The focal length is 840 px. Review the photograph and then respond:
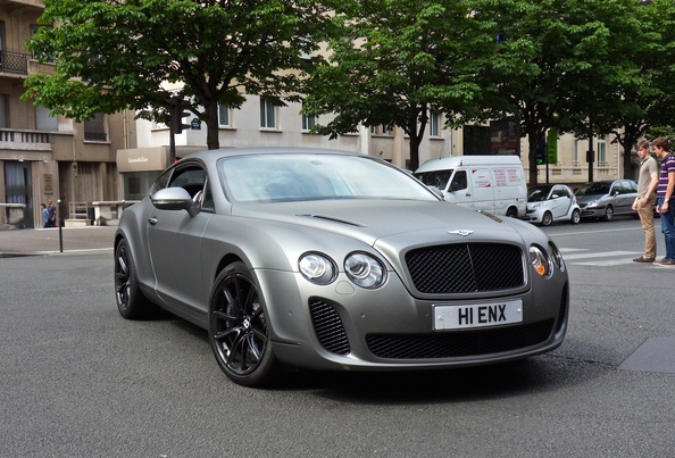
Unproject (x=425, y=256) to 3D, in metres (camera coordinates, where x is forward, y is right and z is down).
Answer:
(4.33, 0.45, 0.14)

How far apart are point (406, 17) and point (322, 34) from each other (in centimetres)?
747

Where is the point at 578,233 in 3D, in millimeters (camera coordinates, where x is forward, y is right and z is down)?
(21880, 6281, 118)

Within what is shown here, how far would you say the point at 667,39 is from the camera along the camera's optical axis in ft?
123

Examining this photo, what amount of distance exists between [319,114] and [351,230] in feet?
82.6

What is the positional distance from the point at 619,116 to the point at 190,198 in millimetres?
33795

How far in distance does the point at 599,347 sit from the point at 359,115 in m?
24.5

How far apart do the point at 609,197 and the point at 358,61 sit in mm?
11241

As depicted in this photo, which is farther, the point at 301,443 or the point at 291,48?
the point at 291,48

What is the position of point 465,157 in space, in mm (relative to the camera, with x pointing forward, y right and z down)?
(25781, 3923, -2197)

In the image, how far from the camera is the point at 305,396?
4.57 meters

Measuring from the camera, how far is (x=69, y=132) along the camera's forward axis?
118 feet

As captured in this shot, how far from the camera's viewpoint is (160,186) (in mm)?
7191

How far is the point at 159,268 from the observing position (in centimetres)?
634

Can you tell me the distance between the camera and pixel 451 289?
431 cm

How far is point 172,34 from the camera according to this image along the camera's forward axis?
69.0 feet

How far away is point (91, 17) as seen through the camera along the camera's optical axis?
20.5m

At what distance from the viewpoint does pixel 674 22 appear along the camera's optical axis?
121 feet

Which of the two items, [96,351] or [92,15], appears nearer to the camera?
[96,351]

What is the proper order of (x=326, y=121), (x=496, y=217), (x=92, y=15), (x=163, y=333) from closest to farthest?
(x=496, y=217)
(x=163, y=333)
(x=92, y=15)
(x=326, y=121)

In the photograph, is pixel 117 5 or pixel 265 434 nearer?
pixel 265 434

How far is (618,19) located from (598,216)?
786cm

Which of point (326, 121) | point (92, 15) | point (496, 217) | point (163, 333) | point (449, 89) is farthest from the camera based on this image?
point (326, 121)
